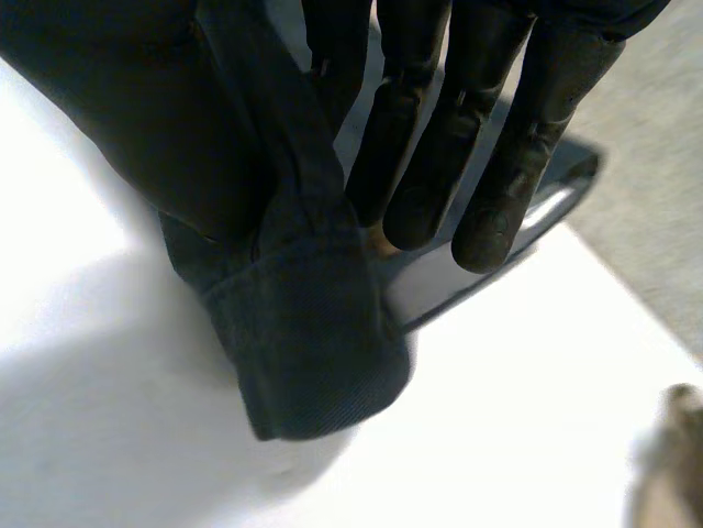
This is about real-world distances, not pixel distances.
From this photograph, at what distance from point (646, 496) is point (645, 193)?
1.387 ft

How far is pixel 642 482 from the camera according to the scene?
23.2cm

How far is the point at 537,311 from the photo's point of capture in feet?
0.971

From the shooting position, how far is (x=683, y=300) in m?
0.512

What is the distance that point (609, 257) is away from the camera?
21.70 inches

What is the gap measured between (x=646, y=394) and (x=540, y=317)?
119mm

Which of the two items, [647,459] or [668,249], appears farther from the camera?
[668,249]

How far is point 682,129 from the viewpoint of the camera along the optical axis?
0.486 m

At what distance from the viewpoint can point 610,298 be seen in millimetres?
450

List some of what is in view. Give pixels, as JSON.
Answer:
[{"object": "hem", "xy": [309, 331]}]

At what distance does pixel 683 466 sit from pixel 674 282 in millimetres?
358

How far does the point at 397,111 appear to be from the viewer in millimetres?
129

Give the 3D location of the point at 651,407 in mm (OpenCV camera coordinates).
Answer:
(225, 108, 316)

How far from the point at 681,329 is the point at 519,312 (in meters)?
0.385

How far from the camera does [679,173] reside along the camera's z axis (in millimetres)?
495

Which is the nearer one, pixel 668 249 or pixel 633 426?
pixel 633 426

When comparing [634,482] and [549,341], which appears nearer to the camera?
[634,482]

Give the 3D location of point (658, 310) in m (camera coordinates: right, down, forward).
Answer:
(0.383, 0.062, 0.529)
